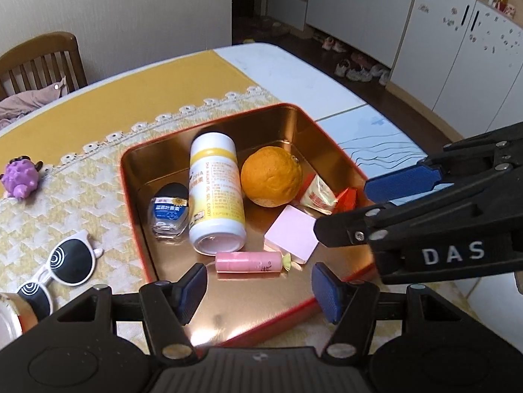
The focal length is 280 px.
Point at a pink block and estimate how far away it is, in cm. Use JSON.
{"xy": [292, 239], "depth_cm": 23.3}
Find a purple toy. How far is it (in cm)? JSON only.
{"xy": [19, 177], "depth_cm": 23.6}
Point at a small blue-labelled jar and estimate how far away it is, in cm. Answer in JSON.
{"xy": [169, 213], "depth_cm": 23.5}
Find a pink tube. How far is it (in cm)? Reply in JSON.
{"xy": [249, 262], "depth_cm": 21.4}
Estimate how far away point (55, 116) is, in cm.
35.5
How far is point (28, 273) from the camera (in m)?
0.210
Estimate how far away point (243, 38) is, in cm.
218.6
